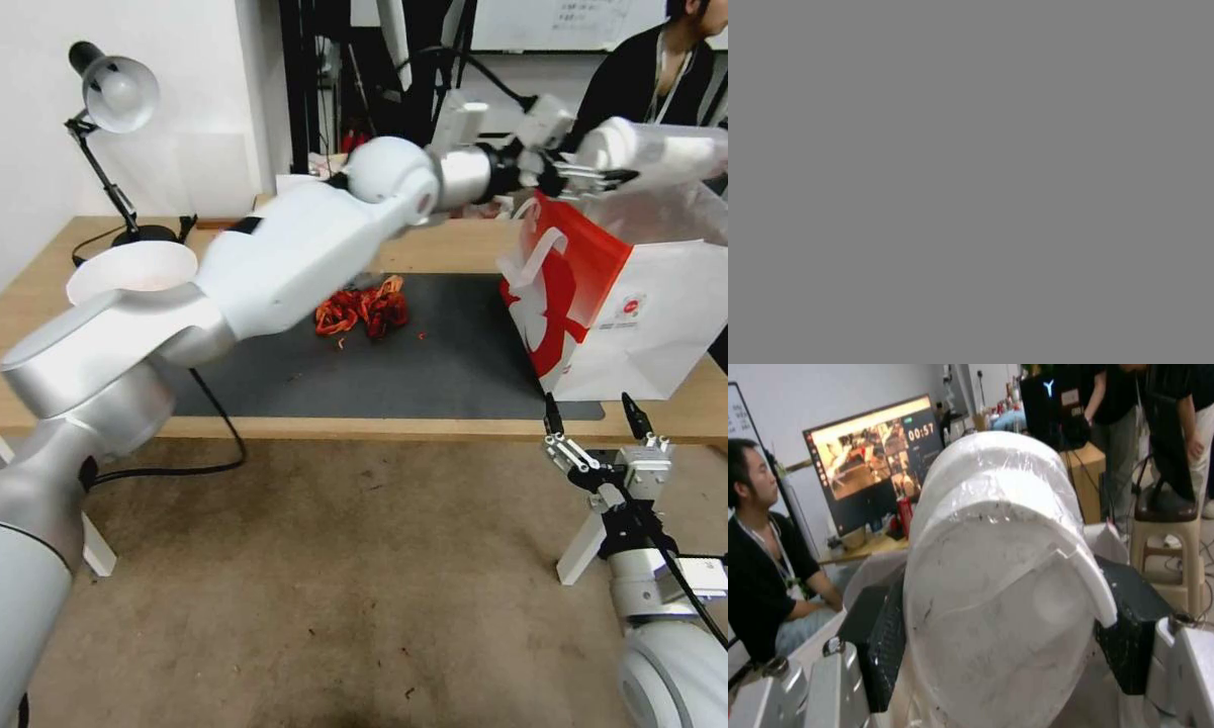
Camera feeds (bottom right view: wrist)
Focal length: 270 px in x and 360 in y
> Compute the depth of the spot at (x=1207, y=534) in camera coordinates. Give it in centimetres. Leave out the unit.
204.8
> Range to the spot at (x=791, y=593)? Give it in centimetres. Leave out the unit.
145.0
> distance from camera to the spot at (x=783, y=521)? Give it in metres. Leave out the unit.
1.492
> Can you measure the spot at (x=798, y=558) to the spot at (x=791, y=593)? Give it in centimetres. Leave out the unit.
16.4
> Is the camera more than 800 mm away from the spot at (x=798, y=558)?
Yes.
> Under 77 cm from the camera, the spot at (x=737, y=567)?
No.
